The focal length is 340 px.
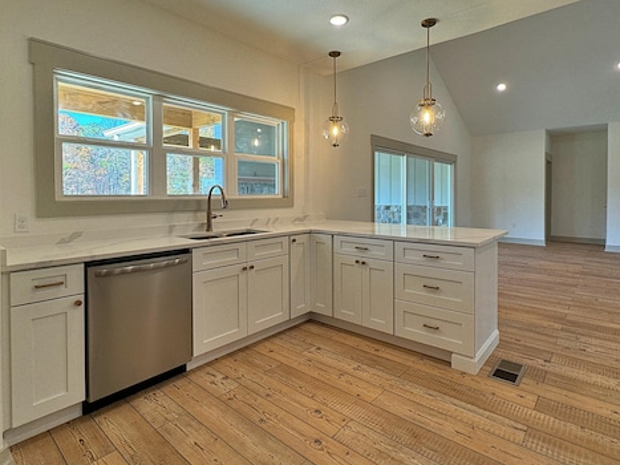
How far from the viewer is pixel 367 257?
285 cm

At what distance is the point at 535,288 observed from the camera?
166 inches

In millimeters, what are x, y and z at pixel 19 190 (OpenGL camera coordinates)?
(-1771, 275, -2160)

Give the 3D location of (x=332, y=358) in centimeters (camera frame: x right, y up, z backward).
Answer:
(19, -93, -266)

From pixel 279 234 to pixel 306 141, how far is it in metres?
1.46

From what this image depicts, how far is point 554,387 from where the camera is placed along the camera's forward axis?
7.09 ft

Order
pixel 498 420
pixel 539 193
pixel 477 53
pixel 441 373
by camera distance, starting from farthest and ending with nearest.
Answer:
pixel 539 193 > pixel 477 53 > pixel 441 373 > pixel 498 420

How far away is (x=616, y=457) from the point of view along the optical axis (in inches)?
62.9

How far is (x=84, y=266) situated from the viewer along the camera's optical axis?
1960mm

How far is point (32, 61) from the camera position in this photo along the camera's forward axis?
2100mm

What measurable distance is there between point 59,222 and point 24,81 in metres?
0.89

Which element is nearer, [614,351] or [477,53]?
[614,351]

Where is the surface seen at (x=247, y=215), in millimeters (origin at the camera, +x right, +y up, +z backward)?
(-613, 192, -3424)

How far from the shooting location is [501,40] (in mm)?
5404

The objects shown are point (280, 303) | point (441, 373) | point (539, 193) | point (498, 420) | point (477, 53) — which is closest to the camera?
point (498, 420)

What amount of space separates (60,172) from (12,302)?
95 centimetres

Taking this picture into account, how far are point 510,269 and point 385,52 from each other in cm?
398

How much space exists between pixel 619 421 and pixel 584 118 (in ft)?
23.0

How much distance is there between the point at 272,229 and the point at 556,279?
4131mm

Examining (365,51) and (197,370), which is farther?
(365,51)

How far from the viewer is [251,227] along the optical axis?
3.39 m

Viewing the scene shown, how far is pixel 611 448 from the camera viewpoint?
1.65m

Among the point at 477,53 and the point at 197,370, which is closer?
the point at 197,370
